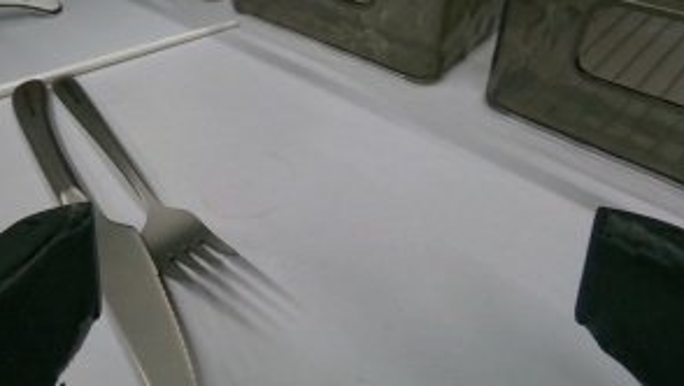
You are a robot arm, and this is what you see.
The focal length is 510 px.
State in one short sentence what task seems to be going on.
The gripper seems to be picking up or sorting cutlery on a white surface.
Depth reading at the serrated steel knife located at (143, 322)?
162 mm
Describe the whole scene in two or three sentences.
A metal knife and fork lie side by side on a white surface, with a thin white strip near their handles. Two dark translucent bins stand at the top of the view. Dark gripper fingers reach in from the left and right edges.
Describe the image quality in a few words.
Slightly blurry and grainy, with soft lighting.
How far away does the spot located at (143, 201) sit from the point where this was shot?
201 mm
Which is more close to camera, point (538, 38) or point (117, 29)?
Point (538, 38)
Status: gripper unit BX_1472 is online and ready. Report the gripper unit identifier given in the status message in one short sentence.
The gripper unit identifier is BX_1472.
